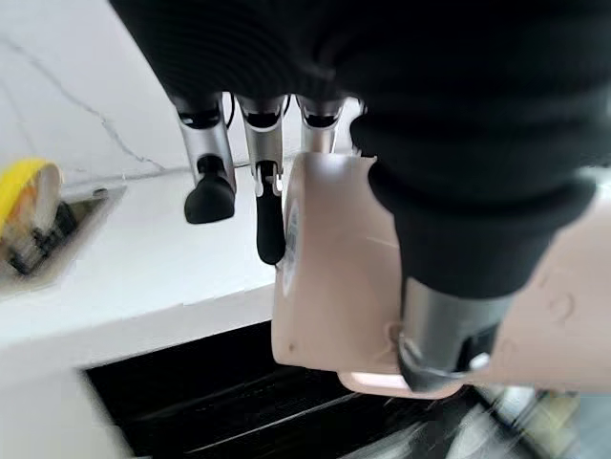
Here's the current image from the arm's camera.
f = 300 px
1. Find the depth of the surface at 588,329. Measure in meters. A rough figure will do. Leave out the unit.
0.09
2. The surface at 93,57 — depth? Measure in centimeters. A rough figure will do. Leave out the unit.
55
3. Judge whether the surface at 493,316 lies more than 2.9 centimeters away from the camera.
Yes.
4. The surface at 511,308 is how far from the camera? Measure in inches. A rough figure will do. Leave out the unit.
4
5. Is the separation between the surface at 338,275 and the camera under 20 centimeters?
Yes.
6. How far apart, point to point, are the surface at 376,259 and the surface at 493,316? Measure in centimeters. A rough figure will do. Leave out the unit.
4
